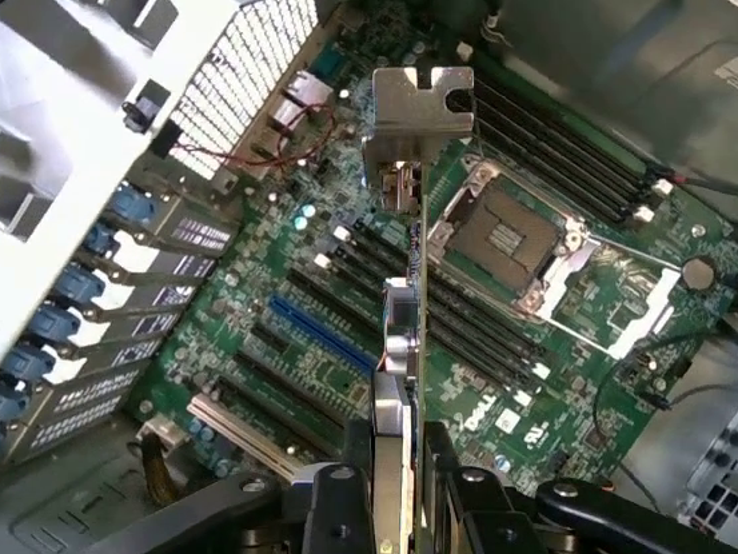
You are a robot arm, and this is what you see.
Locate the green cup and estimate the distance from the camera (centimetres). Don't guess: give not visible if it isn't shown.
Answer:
not visible
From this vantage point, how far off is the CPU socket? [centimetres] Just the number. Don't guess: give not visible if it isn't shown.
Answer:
33.5
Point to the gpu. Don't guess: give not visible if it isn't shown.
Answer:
(401, 335)
